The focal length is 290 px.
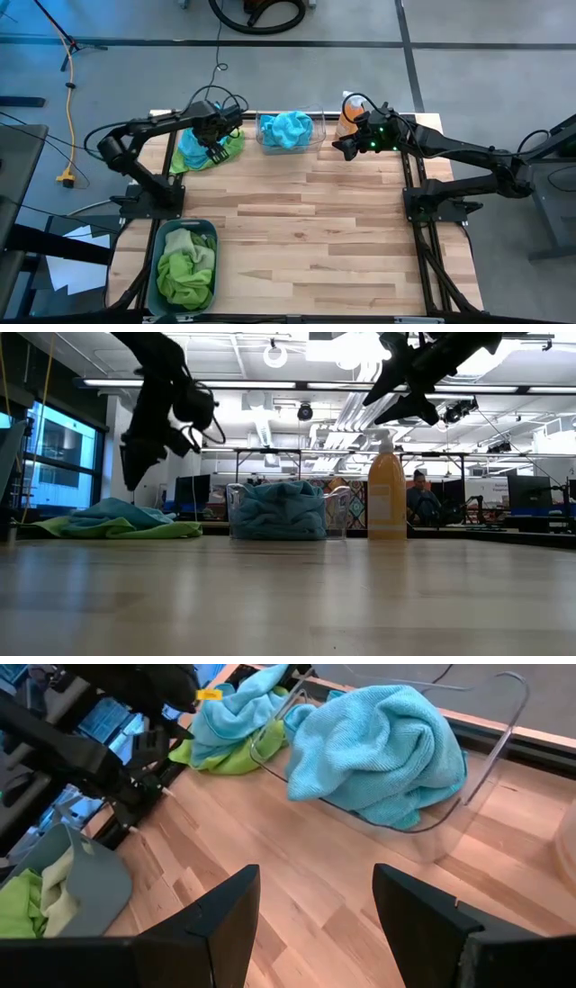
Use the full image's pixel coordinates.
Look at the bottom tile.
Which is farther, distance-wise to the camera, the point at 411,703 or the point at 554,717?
the point at 554,717

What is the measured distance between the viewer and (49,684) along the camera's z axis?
0.922 m

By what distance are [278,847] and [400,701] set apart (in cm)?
24.1

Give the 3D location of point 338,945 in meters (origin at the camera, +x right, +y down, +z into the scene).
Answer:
(0.049, 0.131, 0.319)

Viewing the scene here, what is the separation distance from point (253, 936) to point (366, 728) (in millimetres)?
242

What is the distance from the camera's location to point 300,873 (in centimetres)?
38.2

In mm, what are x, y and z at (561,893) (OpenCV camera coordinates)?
(232, 58, 249)

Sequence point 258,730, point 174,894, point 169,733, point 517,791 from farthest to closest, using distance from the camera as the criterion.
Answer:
point 258,730, point 174,894, point 169,733, point 517,791

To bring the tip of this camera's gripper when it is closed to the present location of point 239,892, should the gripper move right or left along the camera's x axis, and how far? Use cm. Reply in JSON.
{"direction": "left", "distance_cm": 2.5}

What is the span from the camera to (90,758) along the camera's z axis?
511 mm

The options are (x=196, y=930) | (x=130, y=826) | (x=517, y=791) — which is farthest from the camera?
(x=130, y=826)

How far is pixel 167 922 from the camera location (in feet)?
0.209

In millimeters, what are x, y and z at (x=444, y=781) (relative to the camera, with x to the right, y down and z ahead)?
(153, -46, 295)

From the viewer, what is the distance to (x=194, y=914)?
67 mm

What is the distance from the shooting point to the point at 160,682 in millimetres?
365

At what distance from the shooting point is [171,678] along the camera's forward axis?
361 mm

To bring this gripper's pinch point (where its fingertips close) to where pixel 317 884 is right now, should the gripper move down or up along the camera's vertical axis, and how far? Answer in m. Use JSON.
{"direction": "down", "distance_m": 0.053}

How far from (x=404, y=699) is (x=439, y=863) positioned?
169 millimetres

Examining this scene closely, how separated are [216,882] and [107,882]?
0.201 m

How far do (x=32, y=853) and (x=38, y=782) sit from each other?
0.500m

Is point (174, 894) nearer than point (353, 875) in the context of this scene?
No

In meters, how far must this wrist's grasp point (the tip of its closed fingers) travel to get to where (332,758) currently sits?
0.185

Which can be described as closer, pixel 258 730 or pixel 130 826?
pixel 258 730

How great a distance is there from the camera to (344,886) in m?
0.345

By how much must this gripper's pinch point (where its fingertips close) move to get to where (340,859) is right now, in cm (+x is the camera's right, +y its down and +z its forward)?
(4.7, 2.2, 25.5)

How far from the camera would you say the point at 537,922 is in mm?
249

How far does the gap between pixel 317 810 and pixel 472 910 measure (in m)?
0.347
